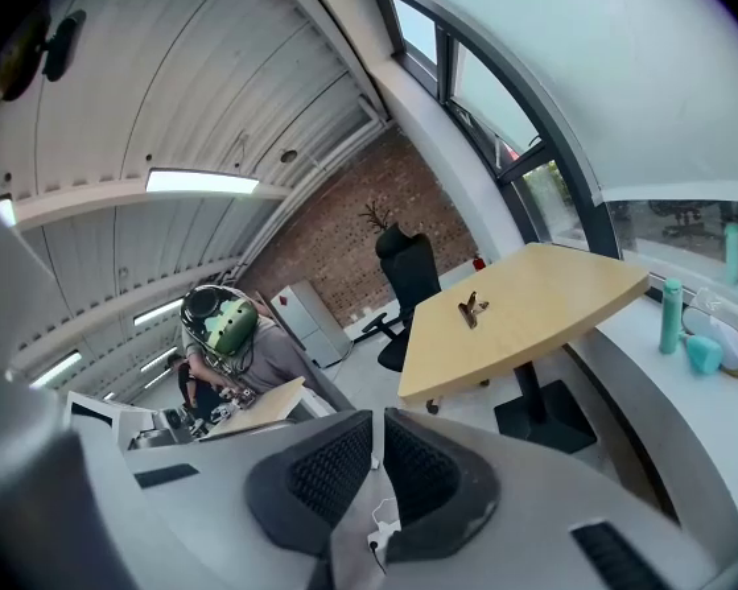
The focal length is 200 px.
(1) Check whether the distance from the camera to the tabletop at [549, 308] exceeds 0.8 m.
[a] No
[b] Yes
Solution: a
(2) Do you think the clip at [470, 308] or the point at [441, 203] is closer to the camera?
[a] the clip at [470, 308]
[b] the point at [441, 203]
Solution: a
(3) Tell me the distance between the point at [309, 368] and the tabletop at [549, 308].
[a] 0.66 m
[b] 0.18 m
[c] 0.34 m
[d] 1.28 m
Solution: d
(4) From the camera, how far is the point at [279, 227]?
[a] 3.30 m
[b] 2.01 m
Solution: a
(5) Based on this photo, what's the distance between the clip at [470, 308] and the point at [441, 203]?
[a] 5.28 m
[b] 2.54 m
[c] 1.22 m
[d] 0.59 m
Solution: b
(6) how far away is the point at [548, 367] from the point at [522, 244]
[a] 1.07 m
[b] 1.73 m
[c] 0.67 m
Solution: a
